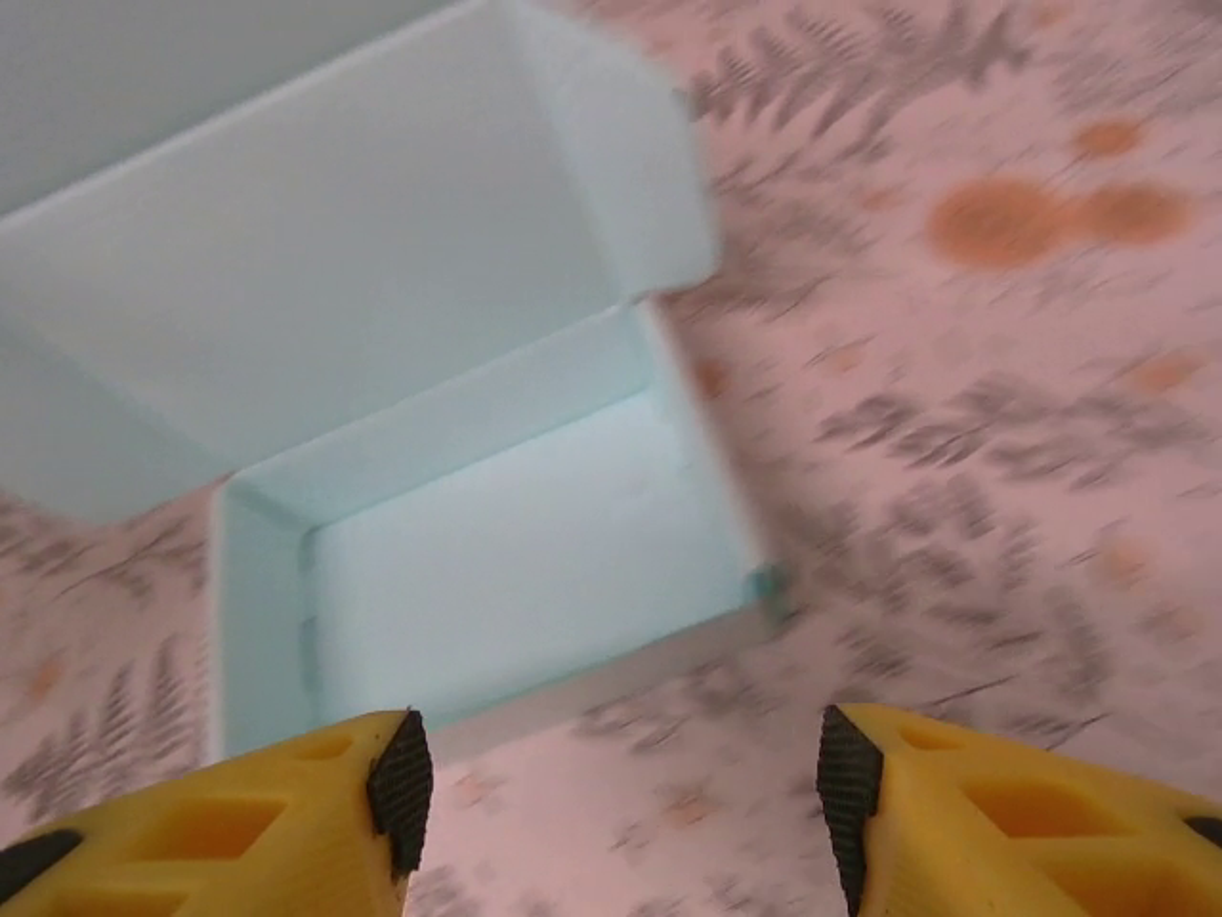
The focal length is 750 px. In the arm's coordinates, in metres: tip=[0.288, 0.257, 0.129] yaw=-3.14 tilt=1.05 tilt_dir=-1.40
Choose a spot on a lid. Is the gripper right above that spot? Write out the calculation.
Lid: at (478, 182)
Where the gripper would land: (752, 843)
Error right in the image: about -0.038 m
Error up in the image: about 0.138 m
Image right, in the arm's axes = (cos(yaw), sin(yaw)) = (cos(-3.14), sin(-3.14)) = (-1.000, -0.002)
Image up, in the arm's axes = (-sin(yaw), cos(yaw)) = (0.002, -1.000)
Move = error right * image right + error up * image up = -0.038 * (-1.000, -0.002) + 0.138 * (0.002, -1.000) = (0.038, -0.138) m
Goal = tip + move = (0.288, 0.257) + (0.038, -0.138) = (0.326, 0.119) m
Distance to move = sqrt(0.038^2 + (-0.138)^2) = 0.143 m
Lined up (within 0.02 m)? 0.143 >= 0.02, so no
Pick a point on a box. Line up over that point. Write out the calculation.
Box: at (358, 291)
Where the gripper would land: (752, 843)
Error right in the image: about -0.080 m
Error up in the image: about 0.128 m
Image right, in the arm's axes = (cos(yaw), sin(yaw)) = (cos(-3.14), sin(-3.14)) = (-1.000, -0.002)
Image up, in the arm's axes = (-sin(yaw), cos(yaw)) = (0.002, -1.000)
Move = error right * image right + error up * image up = -0.080 * (-1.000, -0.002) + 0.128 * (0.002, -1.000) = (0.080, -0.128) m
Goal = tip + move = (0.288, 0.257) + (0.080, -0.128) = (0.368, 0.129) m
Distance to move = sqrt(0.080^2 + (-0.128)^2) = 0.151 m
Lined up to begin with (within 0.02 m)? 0.151 >= 0.02, so no
